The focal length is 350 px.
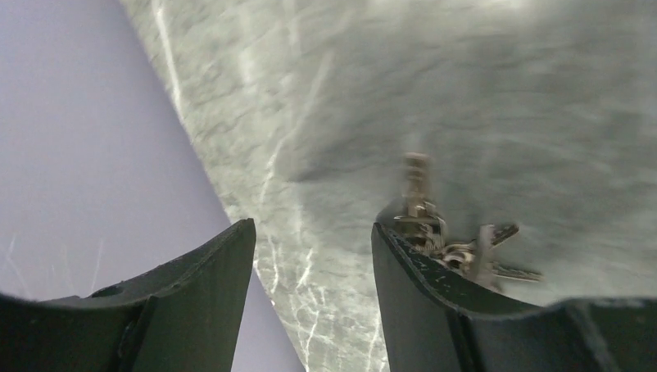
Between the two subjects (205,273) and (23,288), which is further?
(23,288)

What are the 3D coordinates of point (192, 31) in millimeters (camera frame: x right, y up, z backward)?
(-60, 68, -154)

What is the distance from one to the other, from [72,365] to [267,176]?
0.434 feet

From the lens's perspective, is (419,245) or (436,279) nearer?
(436,279)

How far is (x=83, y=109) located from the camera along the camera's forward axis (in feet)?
0.61

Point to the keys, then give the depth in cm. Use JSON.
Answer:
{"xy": [450, 248], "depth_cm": 13.5}

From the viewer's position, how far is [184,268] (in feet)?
0.30

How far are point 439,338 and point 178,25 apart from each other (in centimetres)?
16.2

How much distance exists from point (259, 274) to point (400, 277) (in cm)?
16.2

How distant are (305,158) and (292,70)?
0.04m

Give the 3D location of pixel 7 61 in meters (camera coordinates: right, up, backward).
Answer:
(-0.150, 0.058, -0.164)

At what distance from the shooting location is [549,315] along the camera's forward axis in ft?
0.12

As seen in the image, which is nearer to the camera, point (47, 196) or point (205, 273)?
point (205, 273)

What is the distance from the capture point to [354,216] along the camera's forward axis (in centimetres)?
15.7

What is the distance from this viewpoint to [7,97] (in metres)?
0.16

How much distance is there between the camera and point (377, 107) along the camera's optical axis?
4.85 inches

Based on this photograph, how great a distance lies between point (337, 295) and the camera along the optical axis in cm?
19.7

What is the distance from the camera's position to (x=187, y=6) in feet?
0.49
